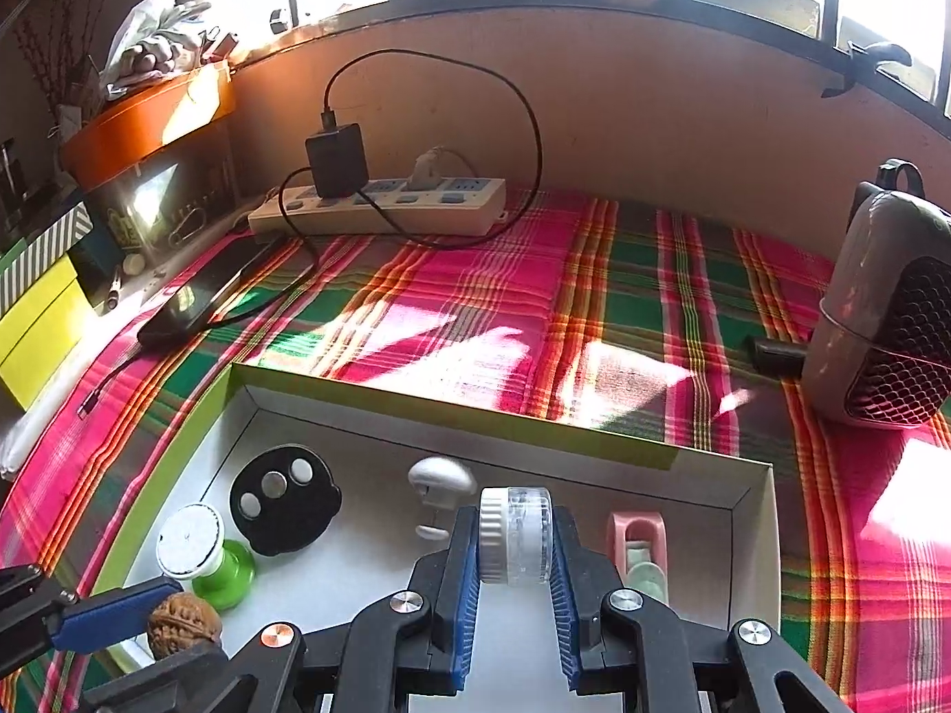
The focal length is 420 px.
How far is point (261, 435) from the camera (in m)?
0.19
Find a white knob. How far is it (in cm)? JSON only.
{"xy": [441, 483], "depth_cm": 14.6}
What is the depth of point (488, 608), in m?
0.14
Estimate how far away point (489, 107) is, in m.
0.33
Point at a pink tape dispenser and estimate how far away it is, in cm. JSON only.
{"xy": [639, 543], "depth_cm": 13.2}
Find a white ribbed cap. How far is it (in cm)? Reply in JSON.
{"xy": [516, 538], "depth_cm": 10.2}
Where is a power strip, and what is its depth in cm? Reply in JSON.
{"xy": [416, 214], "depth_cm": 30.5}
